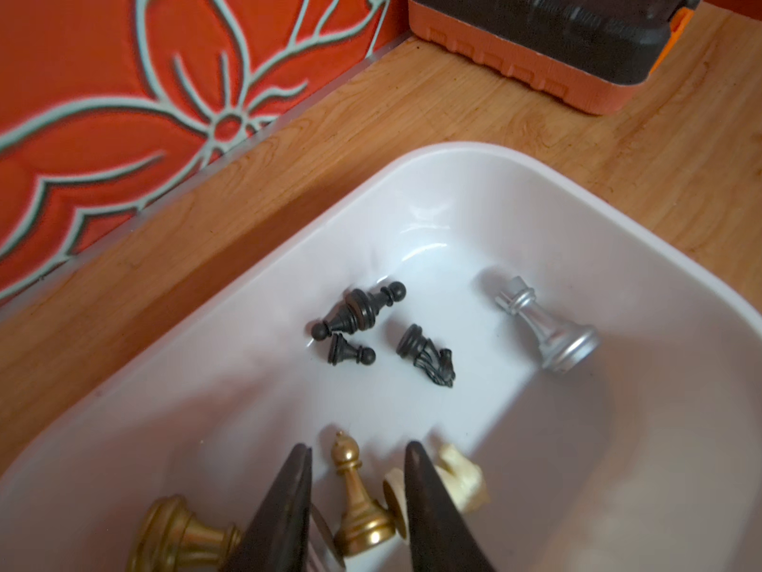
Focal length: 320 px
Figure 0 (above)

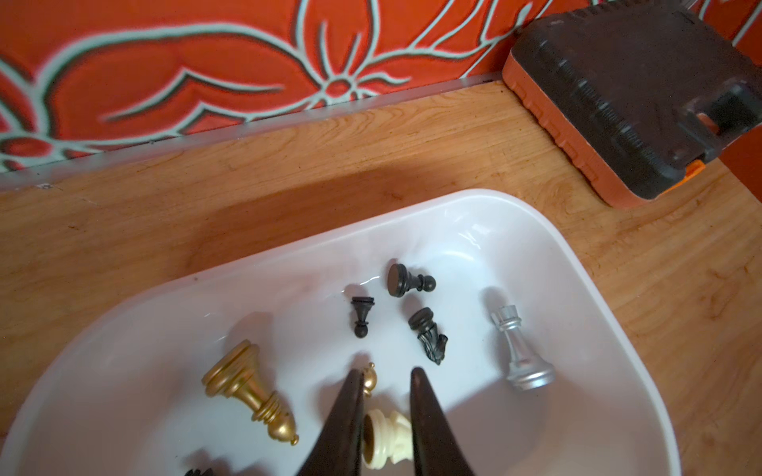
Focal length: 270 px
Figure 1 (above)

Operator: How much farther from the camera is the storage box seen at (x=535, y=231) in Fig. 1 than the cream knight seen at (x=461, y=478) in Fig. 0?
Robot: 22 mm
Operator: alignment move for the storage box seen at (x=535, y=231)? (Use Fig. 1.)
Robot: 89 mm right; 16 mm up
